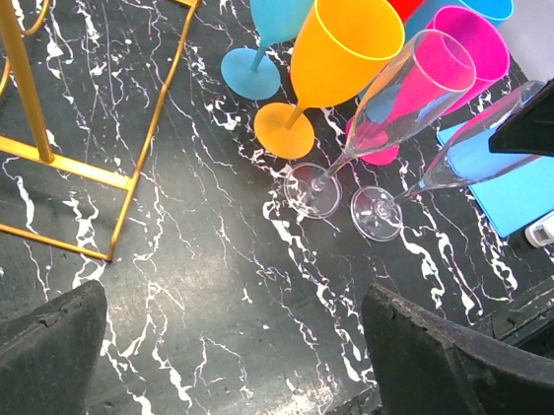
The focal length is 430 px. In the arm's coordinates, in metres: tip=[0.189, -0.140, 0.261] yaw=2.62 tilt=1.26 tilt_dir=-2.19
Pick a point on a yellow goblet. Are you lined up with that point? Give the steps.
Yellow goblet: pixel (365, 24)
Where the gripper would land if lowered vertically: (152, 359)
Gap right in the picture ~ 0.152 m
Gap up in the picture ~ 0.287 m
Picture right, in the arm's axes = (cos(yaw), sin(yaw)) = (cos(2.62), sin(2.62)) = (-0.867, 0.498)
Picture up, in the arm's axes = (-sin(yaw), cos(yaw)) = (-0.498, -0.867)
Move = gap right * picture right + gap up * picture up = 0.152 * (-0.867, 0.498) + 0.287 * (-0.498, -0.867) = (-0.275, -0.173) m
Target = tip + move = (0.189, -0.140) + (-0.275, -0.173) = (-0.086, -0.313) m
Distance to move = sqrt((-0.275)**2 + (-0.173)**2) = 0.325 m
Lined up (within 0.02 m)? 0.325 >= 0.02, so no
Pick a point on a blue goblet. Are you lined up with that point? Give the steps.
Blue goblet: pixel (248, 68)
Where the gripper would land if lowered vertically: (152, 359)
Gap right in the picture ~ 0.087 m
Gap up in the picture ~ 0.340 m
Picture right, in the arm's axes = (cos(yaw), sin(yaw)) = (cos(2.62), sin(2.62)) = (-0.867, 0.498)
Picture up, in the arm's axes = (-sin(yaw), cos(yaw)) = (-0.498, -0.867)
Move = gap right * picture right + gap up * picture up = 0.087 * (-0.867, 0.498) + 0.340 * (-0.498, -0.867) = (-0.245, -0.251) m
Target = tip + move = (0.189, -0.140) + (-0.245, -0.251) = (-0.056, -0.391) m
Distance to move = sqrt((-0.245)**2 + (-0.251)**2) = 0.351 m
Lined up (within 0.02 m)? 0.351 >= 0.02, so no
